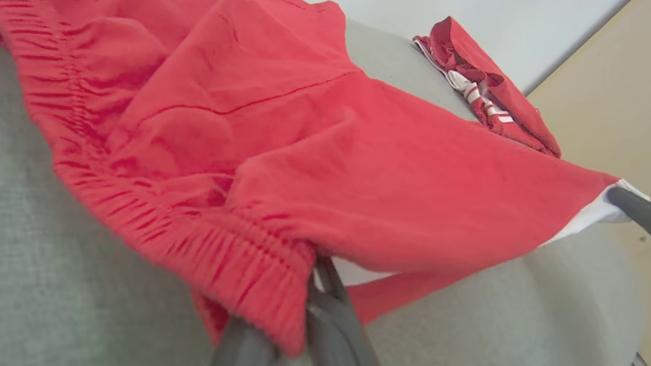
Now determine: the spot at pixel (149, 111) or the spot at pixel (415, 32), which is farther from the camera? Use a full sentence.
Of the spot at pixel (149, 111) and the spot at pixel (415, 32), the one farther from the camera is the spot at pixel (415, 32).
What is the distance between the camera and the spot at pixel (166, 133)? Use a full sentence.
The spot at pixel (166, 133) is at a depth of 13.1cm.
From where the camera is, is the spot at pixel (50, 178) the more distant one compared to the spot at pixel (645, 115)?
no
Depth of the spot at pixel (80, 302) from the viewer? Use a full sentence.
The spot at pixel (80, 302) lies at roughly 9.7cm from the camera.
